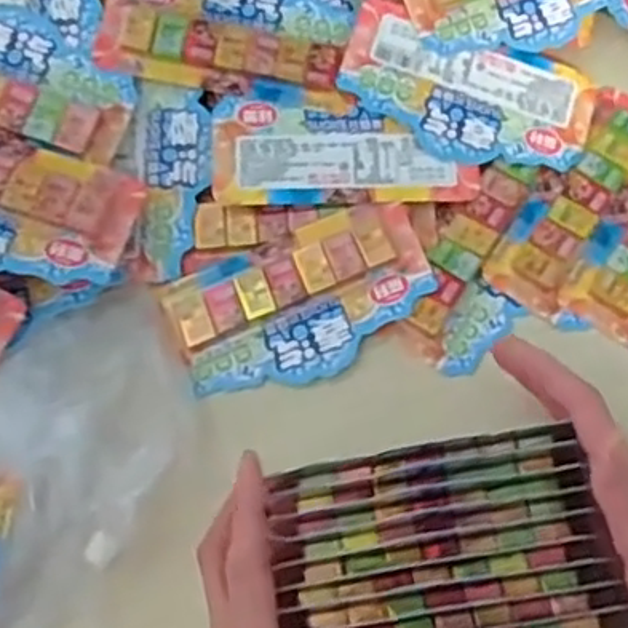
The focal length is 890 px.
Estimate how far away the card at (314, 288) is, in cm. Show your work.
Opposite edges: (187, 358), (425, 253)
Actual size ≈ 13.9 cm
Size in the image = sqrt((425 - 187)^2 + (358 - 253)^2) = 260 px
Distance from the camera = focal length * actual size / size in the image = 890 * 13.9 / 260 = 47.6 cm
